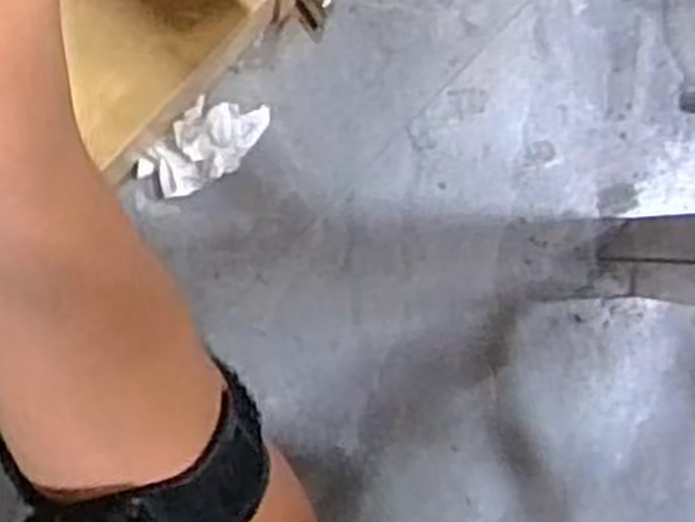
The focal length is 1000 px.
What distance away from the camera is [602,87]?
26.37 inches

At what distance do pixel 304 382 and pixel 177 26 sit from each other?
0.242m

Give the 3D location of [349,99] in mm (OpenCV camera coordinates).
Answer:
(1, -106, 658)

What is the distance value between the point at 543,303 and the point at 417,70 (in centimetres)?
17.7

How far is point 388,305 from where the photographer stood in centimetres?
66.0

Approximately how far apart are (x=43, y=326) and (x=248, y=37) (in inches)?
17.82

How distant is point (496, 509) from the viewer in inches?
26.27

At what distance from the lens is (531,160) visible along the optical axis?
668 mm

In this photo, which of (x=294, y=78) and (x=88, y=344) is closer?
(x=88, y=344)

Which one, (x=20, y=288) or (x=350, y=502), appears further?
(x=350, y=502)

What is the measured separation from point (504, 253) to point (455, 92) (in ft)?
0.368

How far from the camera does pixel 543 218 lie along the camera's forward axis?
0.669 meters

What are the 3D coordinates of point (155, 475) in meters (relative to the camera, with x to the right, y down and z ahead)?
(-0.054, 0.060, 0.284)

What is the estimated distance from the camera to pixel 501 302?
0.664m

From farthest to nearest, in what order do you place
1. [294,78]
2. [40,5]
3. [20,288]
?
[294,78], [20,288], [40,5]

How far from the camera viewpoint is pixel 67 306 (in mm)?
221

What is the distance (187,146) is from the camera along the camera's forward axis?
634mm

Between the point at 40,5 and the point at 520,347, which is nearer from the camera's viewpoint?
the point at 40,5

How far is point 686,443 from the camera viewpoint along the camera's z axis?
676 millimetres

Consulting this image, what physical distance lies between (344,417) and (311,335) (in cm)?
5.9

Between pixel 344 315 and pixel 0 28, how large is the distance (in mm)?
500

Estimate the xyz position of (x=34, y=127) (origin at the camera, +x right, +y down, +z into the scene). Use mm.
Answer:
(-57, -25, 186)

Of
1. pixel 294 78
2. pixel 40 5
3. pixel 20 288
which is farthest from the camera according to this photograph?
pixel 294 78
